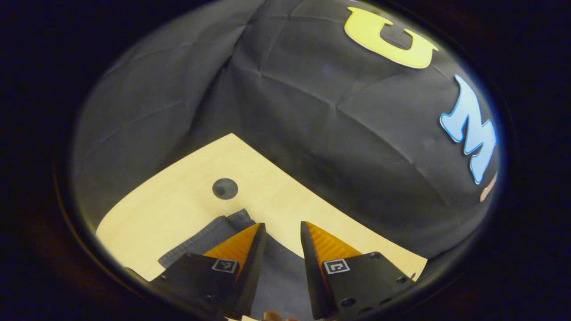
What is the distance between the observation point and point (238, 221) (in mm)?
250

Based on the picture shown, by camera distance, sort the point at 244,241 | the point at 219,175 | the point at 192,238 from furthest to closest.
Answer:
the point at 219,175 > the point at 192,238 > the point at 244,241

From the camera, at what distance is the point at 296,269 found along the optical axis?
7.94 inches

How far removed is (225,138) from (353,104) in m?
0.39

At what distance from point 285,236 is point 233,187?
0.539 ft

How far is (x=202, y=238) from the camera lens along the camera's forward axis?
0.672 ft

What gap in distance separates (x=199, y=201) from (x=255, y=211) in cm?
12.5

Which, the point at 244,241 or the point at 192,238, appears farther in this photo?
the point at 192,238

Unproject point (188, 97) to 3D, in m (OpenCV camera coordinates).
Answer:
(-0.520, -0.401, 0.570)

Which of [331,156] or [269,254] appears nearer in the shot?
[269,254]

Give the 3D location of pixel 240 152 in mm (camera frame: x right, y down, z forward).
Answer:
(-120, -33, 376)

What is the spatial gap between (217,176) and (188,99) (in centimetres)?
63.4

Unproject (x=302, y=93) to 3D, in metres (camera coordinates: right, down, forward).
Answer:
(0.060, -0.262, 0.419)

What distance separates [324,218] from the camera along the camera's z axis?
304 millimetres

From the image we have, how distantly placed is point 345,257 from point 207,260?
0.09m

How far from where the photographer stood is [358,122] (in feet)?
1.18

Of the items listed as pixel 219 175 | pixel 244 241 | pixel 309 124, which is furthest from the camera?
pixel 309 124

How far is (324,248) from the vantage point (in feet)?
0.28

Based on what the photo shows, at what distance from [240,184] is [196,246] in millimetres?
187

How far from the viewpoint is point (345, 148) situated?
16.52 inches

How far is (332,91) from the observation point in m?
0.36

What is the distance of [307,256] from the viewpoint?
0.08 meters

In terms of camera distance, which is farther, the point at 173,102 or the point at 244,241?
the point at 173,102
